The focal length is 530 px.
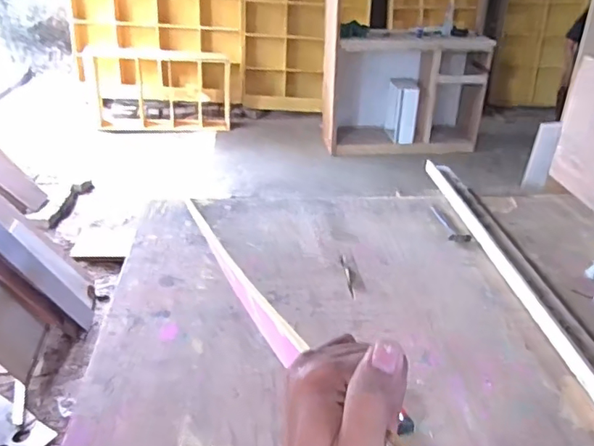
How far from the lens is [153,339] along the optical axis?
1.322m

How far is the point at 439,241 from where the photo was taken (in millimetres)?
1814

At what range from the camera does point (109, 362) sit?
4.071 ft

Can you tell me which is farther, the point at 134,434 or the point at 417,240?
the point at 417,240

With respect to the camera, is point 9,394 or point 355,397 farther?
point 9,394

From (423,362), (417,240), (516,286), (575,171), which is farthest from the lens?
(575,171)

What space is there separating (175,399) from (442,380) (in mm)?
611

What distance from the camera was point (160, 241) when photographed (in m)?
1.782

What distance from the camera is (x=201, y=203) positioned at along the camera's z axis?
80.84 inches

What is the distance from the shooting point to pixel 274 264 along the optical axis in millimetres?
1608

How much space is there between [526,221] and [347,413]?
1.917m

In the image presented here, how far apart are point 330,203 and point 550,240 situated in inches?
31.74

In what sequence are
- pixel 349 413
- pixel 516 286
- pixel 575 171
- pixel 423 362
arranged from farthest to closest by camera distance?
pixel 575 171 > pixel 516 286 > pixel 423 362 > pixel 349 413

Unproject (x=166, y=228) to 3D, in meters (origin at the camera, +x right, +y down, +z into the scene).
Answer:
(-0.454, 0.025, 1.870)

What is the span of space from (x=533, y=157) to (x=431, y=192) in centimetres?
70.9

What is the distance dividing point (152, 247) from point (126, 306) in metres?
0.331

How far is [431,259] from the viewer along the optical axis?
1.700m

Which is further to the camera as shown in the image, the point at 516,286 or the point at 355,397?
the point at 516,286

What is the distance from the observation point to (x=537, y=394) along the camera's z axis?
1153 mm

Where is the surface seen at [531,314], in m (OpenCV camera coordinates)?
(0.643, 0.253, 1.418)

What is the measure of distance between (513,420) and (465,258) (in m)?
0.702

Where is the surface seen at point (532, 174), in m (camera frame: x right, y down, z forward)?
(1.131, -0.224, 2.548)

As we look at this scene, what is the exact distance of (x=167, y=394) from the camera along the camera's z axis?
1.179 meters
